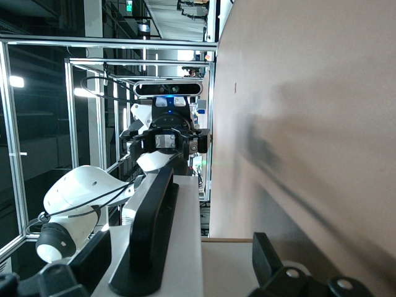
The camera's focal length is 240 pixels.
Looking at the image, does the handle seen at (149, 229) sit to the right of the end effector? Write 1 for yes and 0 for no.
0
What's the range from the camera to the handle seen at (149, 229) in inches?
Approx. 6.3 inches
